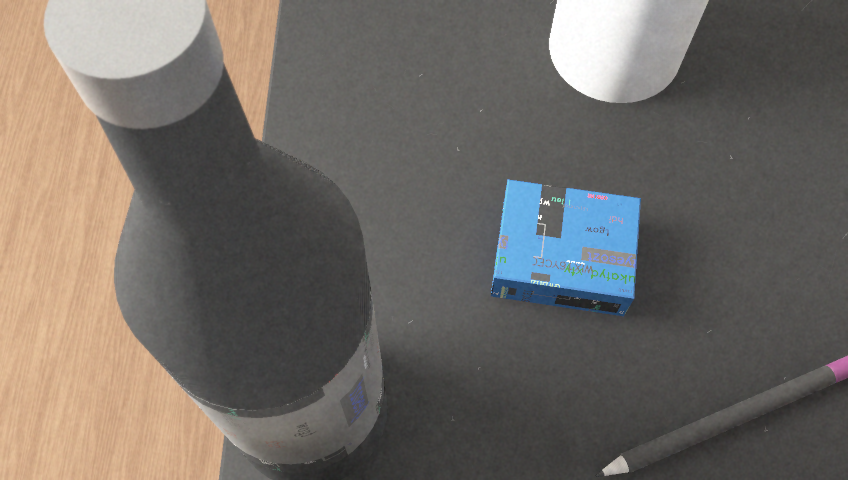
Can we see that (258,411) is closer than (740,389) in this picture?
Yes

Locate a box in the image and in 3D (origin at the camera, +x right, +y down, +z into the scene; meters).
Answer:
(567,248), at (0.072, 0.004, 0.448)

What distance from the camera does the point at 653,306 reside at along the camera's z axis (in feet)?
1.521

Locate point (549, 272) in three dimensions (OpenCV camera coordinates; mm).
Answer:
(62, 16, 442)

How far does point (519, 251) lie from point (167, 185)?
0.887 ft

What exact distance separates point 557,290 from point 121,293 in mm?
240

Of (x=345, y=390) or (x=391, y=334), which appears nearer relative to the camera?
(x=345, y=390)

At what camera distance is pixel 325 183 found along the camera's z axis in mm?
269

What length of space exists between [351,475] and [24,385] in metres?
1.163

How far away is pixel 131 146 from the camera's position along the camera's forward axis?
185 millimetres

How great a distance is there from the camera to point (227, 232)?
22.1 cm

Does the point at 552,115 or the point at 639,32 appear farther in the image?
the point at 552,115

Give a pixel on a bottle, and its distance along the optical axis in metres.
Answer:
[229, 243], 0.223 metres

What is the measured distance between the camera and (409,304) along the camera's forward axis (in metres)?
0.464

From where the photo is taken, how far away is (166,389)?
1.415m

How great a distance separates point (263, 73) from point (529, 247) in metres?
1.307

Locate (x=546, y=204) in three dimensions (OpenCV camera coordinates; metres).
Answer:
(0.063, -0.018, 0.458)

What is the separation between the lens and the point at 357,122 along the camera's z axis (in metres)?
0.510

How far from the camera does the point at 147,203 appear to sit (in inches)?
8.34
